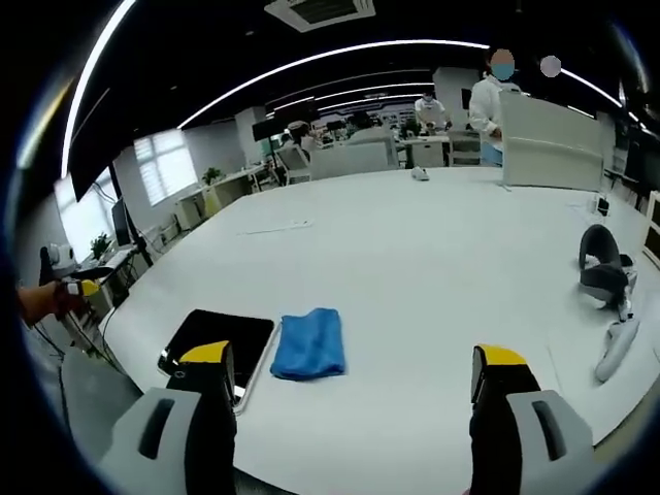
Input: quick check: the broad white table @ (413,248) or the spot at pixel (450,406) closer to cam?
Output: The spot at pixel (450,406), I think.
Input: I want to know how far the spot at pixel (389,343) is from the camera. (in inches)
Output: Looks like 10.1 in.
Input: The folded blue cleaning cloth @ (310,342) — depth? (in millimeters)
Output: Close to 262 mm.
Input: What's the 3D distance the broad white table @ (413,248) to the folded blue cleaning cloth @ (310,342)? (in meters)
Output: Estimated: 0.281 m.
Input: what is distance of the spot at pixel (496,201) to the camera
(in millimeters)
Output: Depth: 554 mm.
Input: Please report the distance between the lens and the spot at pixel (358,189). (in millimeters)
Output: About 875 mm.
